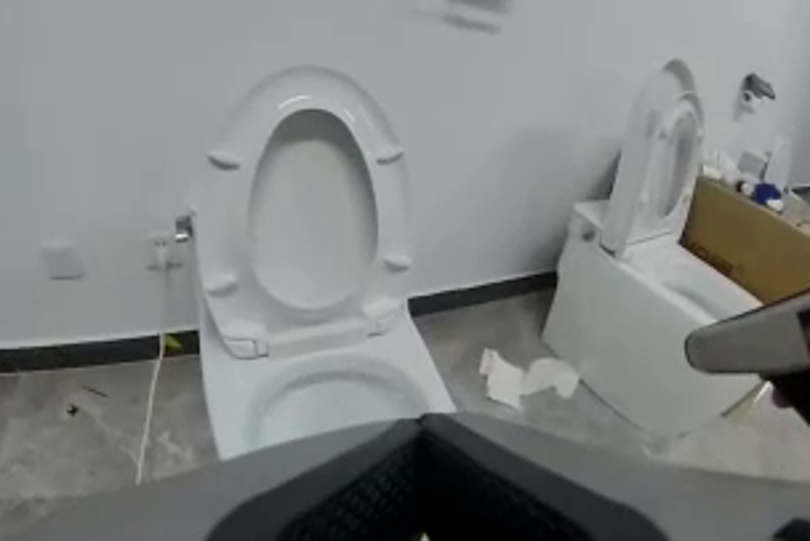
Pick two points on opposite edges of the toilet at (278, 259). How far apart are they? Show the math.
Real span: about 34.2 cm
Edge pixels: (197, 275), (409, 234)
Span in pixels = sqrt((409 - 197)^2 + (275 - 234)^2) = 216 px
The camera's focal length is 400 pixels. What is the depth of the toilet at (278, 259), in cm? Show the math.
Distance from the camera = focal length * real span / span in pixels = 400 * 34.2 / 216 = 63.3 cm
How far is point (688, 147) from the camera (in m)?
1.01
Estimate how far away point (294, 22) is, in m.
0.75
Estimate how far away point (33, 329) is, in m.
0.80
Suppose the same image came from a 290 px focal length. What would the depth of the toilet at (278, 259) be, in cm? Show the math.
Distance from the camera = focal length * real span / span in pixels = 290 * 34.2 / 216 = 45.9 cm
